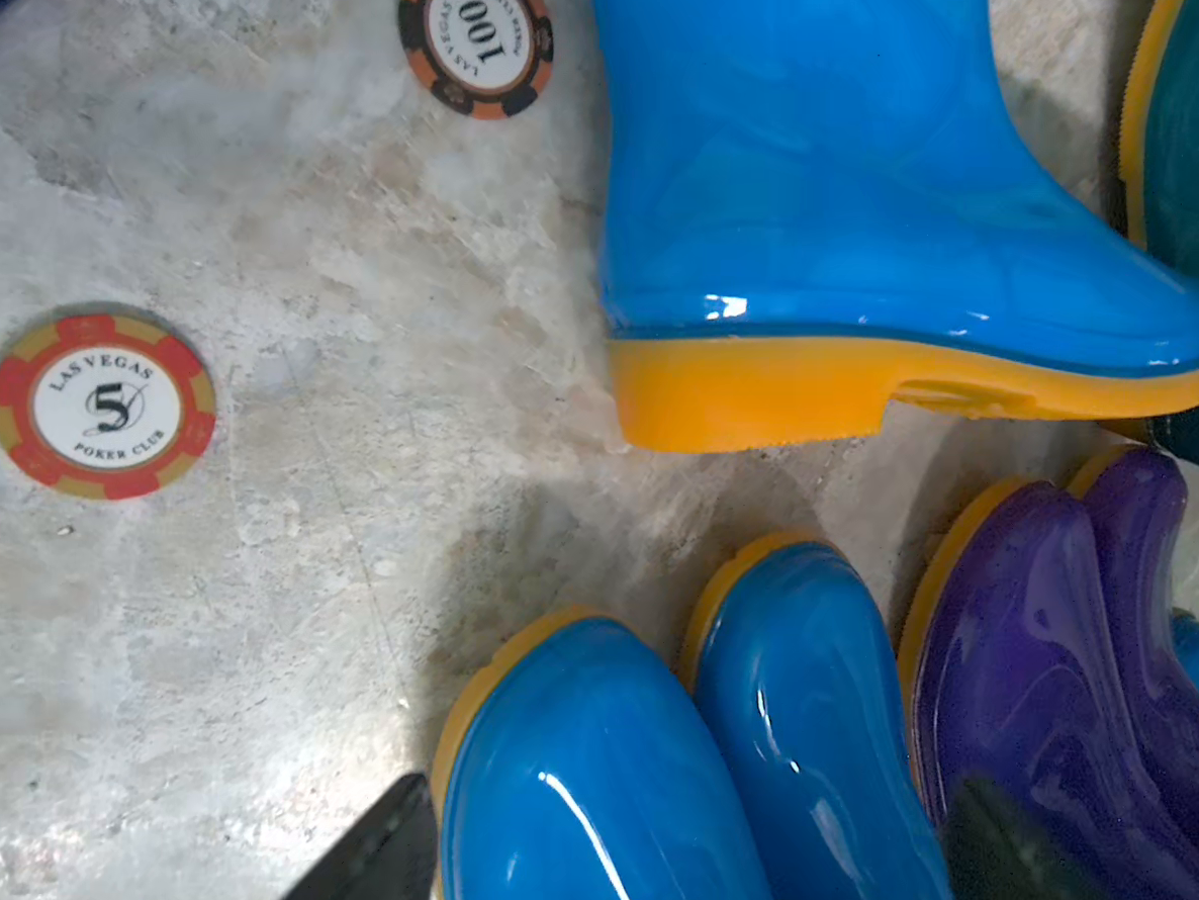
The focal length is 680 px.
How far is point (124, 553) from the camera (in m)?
0.162
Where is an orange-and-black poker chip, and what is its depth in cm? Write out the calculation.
Location: (478, 36)
Endpoints: (406, 54), (546, 7)
Size in the image = √((546 - 406)² + (54 - 7)²) = 148 px
Actual size ≈ 4.0 cm
Depth = focal length · actual size / size in the image = 680 · 4.0 / 148 = 18.4 cm
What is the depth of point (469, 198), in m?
0.187
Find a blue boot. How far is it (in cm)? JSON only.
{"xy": [789, 652], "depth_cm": 21.6}
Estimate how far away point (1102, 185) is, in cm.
32.1
